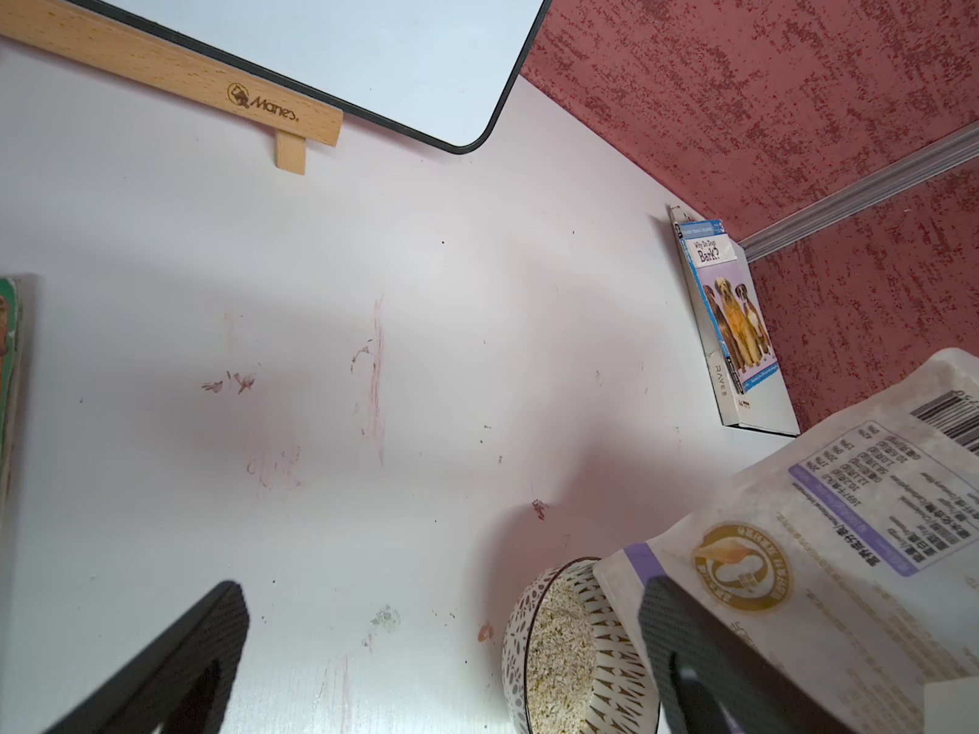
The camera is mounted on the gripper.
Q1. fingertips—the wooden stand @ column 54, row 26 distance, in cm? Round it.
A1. About 27 cm

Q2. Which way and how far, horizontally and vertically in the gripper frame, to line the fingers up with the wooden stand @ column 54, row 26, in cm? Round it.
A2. 17 cm to the left, 13 cm up

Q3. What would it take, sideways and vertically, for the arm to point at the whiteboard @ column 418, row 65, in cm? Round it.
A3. 2 cm to the left, 13 cm up

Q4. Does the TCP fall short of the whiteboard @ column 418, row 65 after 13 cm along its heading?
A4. Yes

